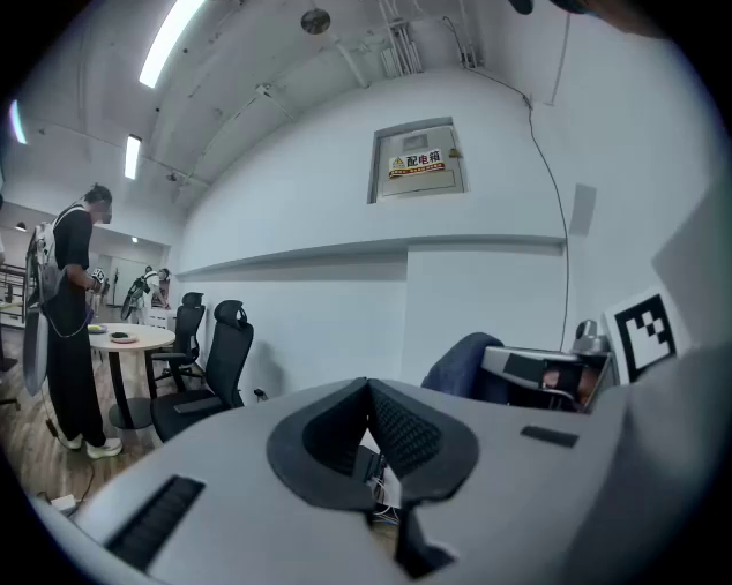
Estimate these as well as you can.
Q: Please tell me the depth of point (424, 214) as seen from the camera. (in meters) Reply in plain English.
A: Close to 0.676 metres.
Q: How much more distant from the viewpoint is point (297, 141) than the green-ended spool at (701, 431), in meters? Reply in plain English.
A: I can't answer that: there isn't a green-ended spool in the photo.
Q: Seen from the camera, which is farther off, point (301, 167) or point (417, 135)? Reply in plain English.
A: That's point (301, 167).
